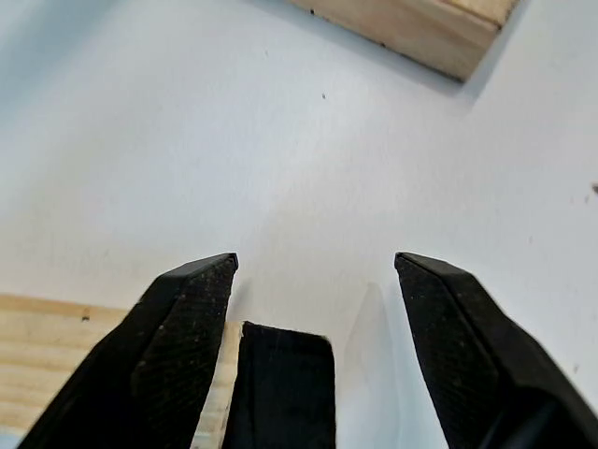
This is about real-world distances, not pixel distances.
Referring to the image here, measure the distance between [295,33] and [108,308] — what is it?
0.149 m

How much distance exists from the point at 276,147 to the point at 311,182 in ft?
0.077

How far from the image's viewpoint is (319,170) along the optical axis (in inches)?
4.96

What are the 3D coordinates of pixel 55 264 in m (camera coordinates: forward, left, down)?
(0.112, 0.099, 0.009)

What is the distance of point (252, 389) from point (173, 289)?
0.162ft

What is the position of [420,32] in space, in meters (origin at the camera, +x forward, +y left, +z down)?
(0.124, -0.050, -0.091)

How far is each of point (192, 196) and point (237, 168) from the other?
23 mm

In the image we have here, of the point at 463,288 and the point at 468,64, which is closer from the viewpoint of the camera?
the point at 463,288

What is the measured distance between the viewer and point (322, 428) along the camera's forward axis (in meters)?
0.093

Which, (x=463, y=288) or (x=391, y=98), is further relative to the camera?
(x=391, y=98)

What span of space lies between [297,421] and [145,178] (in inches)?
4.49

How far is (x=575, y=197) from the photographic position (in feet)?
0.406

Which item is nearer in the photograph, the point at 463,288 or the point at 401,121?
the point at 463,288

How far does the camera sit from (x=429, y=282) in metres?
0.075

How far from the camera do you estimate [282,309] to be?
0.109m

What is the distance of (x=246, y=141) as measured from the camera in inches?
5.07

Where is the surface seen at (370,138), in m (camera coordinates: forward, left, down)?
(0.129, -0.029, -0.047)

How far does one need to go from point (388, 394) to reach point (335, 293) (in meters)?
0.039

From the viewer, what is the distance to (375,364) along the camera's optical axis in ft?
0.339

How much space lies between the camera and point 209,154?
0.127m

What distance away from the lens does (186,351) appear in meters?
0.067
